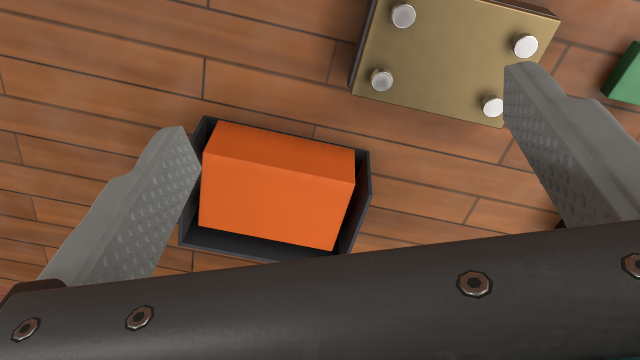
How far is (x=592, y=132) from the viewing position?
0.321ft

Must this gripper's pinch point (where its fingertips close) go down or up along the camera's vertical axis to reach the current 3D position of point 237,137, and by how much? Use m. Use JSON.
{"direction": "up", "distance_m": 0.025}

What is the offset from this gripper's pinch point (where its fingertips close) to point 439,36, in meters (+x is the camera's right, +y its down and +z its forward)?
(0.099, -0.106, 0.225)

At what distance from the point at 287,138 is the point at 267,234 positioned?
0.368ft

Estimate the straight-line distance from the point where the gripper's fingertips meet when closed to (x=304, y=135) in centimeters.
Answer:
34.6

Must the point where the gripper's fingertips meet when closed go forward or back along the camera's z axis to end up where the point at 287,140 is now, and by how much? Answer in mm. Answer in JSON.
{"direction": "forward", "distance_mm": 325}

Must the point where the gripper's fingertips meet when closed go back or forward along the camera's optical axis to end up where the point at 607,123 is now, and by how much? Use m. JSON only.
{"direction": "back", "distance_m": 0.052}

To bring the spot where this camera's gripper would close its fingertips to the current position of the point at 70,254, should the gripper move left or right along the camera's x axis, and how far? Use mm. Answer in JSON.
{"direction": "left", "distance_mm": 68}

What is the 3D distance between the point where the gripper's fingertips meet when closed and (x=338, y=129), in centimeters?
33.9

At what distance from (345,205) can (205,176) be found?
5.91 inches

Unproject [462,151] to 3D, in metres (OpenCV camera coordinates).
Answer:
(0.166, -0.033, 0.497)

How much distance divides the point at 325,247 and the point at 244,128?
165 mm

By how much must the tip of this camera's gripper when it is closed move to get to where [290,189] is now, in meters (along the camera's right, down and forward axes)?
(-0.037, 0.031, 0.297)

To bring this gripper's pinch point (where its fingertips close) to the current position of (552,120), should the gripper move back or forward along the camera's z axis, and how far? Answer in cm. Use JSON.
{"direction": "back", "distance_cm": 4.5}

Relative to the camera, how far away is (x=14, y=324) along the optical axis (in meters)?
0.072

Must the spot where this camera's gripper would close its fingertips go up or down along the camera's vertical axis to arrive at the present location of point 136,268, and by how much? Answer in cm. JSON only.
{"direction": "down", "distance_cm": 4.5}

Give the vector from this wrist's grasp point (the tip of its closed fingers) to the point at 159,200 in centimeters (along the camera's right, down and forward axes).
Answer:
(-5.6, 2.7, -1.9)

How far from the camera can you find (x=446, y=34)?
0.375 m

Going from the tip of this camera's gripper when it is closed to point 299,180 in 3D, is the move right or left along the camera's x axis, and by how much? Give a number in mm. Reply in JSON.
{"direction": "left", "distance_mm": 27}

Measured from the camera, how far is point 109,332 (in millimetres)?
66
